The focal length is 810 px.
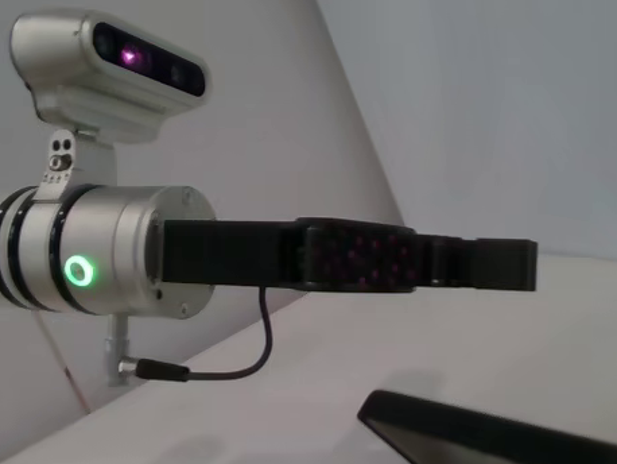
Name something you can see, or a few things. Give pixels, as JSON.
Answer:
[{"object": "case", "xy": [548, 451]}]

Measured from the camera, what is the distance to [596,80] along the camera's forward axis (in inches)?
23.22

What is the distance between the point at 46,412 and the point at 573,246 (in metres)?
0.500

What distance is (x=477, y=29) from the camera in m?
0.670

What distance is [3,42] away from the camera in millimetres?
731

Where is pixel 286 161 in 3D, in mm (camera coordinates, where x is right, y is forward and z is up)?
(-23, 864, 75)

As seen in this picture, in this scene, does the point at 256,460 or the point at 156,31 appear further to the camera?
the point at 156,31

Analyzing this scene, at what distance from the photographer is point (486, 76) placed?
2.248ft

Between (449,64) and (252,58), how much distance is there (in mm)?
219

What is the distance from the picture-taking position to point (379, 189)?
0.916 metres

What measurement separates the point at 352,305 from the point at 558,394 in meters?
0.327

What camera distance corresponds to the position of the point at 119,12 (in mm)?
772

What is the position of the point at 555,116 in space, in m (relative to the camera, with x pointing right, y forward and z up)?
(0.195, 0.639, 0.091)

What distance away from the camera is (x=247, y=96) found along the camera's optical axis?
0.839 meters

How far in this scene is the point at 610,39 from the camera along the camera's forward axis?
0.564 metres

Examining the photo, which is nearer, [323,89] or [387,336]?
[387,336]

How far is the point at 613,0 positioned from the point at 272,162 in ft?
1.318
